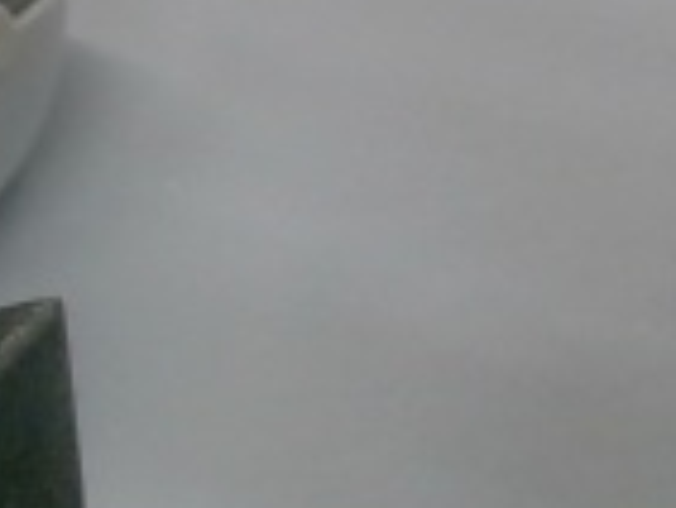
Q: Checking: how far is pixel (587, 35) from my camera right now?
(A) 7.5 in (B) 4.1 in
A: (A) 7.5 in
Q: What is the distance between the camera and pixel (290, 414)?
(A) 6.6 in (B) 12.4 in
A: (A) 6.6 in
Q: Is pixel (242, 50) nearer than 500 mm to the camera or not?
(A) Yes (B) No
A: (A) Yes
